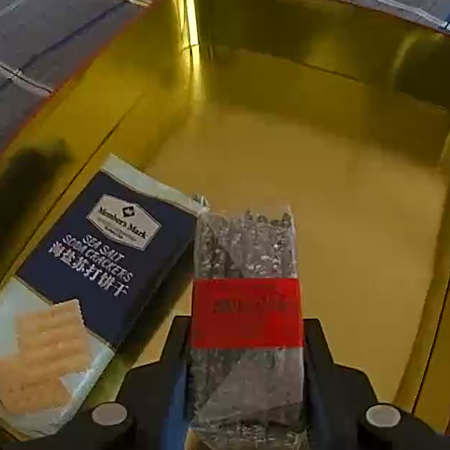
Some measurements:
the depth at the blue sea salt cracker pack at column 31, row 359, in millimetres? 142mm
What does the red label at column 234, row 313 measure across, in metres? 0.017m
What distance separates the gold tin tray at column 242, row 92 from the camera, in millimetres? 238mm
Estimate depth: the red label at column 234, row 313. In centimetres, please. 10.8cm
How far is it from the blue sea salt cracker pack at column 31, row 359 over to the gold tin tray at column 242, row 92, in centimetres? 16.9cm
